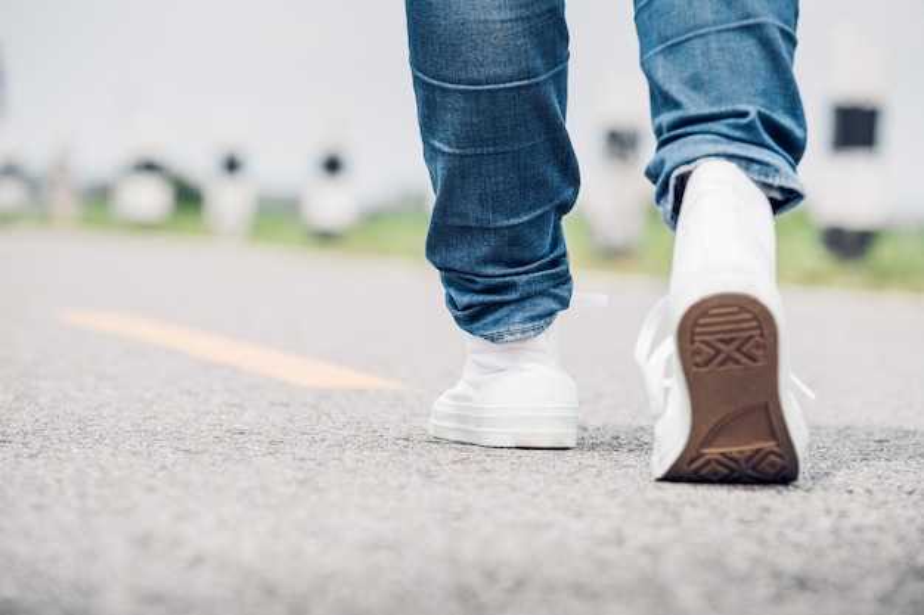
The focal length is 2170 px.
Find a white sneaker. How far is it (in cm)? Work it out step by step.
Position in the image: (722, 342)
Edge pixels: (719, 160), (725, 481)
Apparent size = sqrt((725 - 719)**2 + (481 - 160)**2) = 321 px
Actual size ~ 24.9 cm
Depth = focal length * actual size / apparent size = 2170 * 24.9 / 321 = 168.3 cm
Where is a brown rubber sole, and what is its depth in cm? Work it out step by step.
Position in the image: (732, 395)
Edge pixels: (723, 294), (740, 483)
Apparent size = sqrt((740 - 723)**2 + (483 - 294)**2) = 190 px
Actual size ~ 14.5 cm
Depth = focal length * actual size / apparent size = 2170 * 14.5 / 190 = 165.6 cm
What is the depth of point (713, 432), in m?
1.676
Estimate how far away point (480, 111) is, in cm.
190.6
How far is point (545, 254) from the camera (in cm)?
195.4
